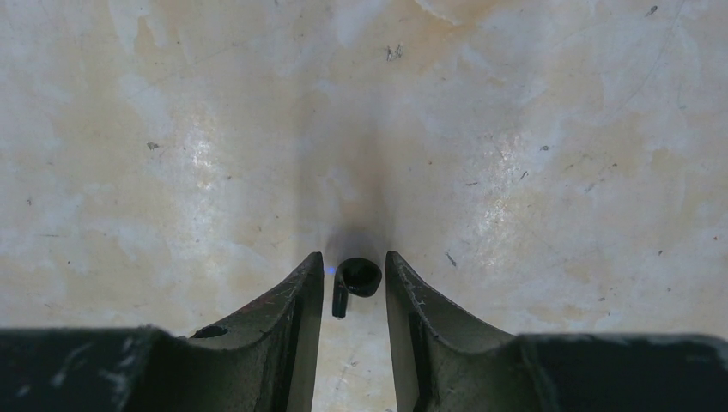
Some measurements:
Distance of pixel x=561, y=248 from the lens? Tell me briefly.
About 15.0 centimetres.
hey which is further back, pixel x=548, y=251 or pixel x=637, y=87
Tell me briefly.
Probably pixel x=548, y=251.
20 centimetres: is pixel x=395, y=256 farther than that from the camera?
no
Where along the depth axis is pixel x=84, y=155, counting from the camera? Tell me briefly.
The camera is 15.0 centimetres from pixel x=84, y=155.
